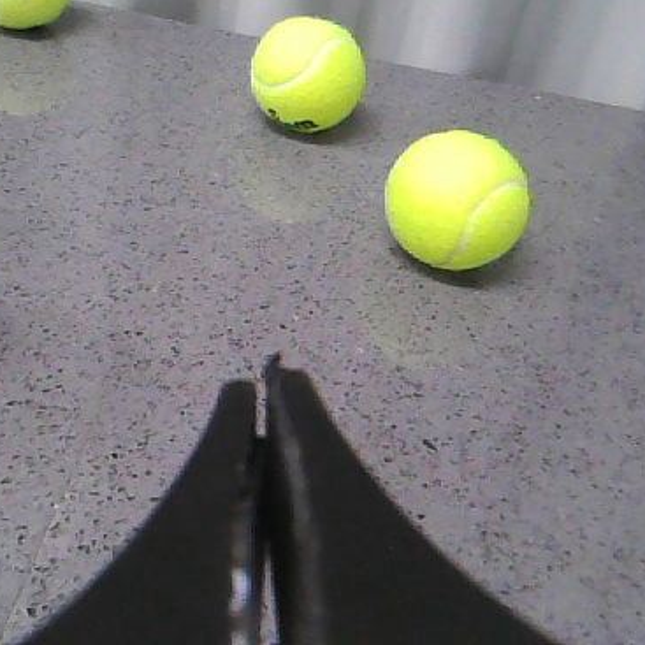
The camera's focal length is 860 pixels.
1. How wide is the tennis ball located at column 457, row 195 from the gripper's point of view? Reply in plain English.
Approximately 6.6 cm.
